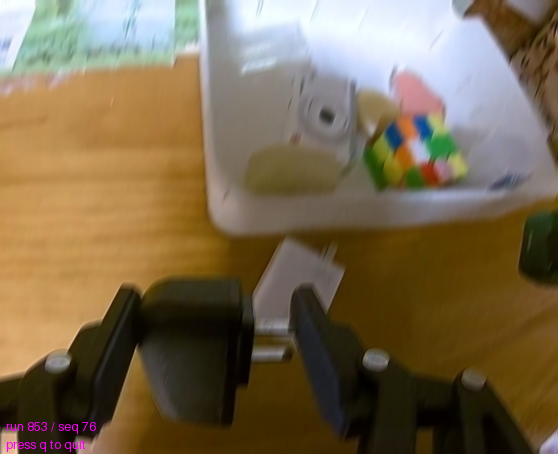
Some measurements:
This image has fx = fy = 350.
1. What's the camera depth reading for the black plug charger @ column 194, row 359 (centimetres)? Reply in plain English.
I'd estimate 9.9 cm.
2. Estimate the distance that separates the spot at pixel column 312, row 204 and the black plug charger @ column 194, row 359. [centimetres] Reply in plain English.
9.3 cm
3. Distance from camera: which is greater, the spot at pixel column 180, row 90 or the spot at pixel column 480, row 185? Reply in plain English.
The spot at pixel column 480, row 185, it's more distant.
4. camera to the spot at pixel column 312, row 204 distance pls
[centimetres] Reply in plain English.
About 16.5 cm.
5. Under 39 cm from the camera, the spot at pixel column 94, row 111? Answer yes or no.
Yes
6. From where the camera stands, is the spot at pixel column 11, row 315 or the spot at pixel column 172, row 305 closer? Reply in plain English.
The spot at pixel column 172, row 305 is in front.
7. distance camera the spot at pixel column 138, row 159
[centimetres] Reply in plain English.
Approximately 23.2 cm.
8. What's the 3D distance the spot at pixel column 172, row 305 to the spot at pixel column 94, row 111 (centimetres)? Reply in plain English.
Straight line: 21.0 cm.
